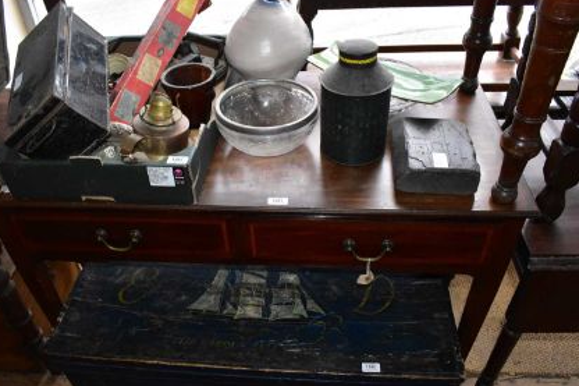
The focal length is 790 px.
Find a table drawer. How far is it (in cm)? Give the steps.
Location: (370, 241)
Edge pixels: (251, 238), (485, 247)
Size in pixels = sqrt((485 - 251)**2 + (247 - 238)**2) = 234 px
Physical size ~ 49.6 cm
Depth = focal length * physical size / size in pixels = 790 * 49.6 / 234 = 167.5 cm
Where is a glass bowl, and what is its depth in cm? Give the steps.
Location: (266, 116)
Edge pixels: (216, 119), (318, 112)
Size in pixels = sqrt((318 - 216)**2 + (119 - 112)**2) = 102 px
Physical size ~ 22.7 cm
Depth = focal length * physical size / size in pixels = 790 * 22.7 / 102 = 175.8 cm
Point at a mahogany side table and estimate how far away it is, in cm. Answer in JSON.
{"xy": [292, 223], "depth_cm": 166.0}
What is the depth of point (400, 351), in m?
1.74
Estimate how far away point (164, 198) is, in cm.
162.0
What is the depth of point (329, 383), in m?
1.74
